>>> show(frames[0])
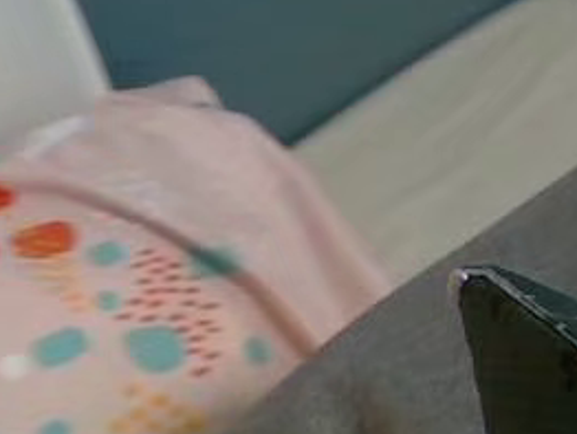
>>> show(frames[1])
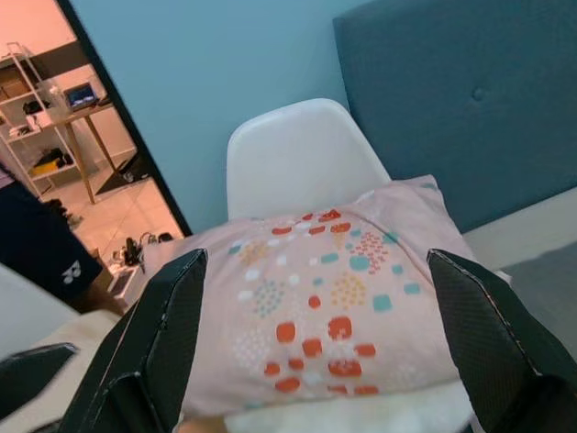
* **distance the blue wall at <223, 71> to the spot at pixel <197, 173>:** 8.7 inches
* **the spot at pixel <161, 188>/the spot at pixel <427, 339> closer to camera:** the spot at pixel <427, 339>
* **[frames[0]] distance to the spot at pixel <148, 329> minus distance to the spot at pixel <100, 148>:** -3.4 inches
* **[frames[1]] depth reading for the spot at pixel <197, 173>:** 31.8 inches
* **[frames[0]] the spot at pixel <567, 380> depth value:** 3.7 inches
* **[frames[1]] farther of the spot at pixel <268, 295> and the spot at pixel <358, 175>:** the spot at pixel <358, 175>
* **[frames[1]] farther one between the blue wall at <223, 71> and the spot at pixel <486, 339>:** the blue wall at <223, 71>
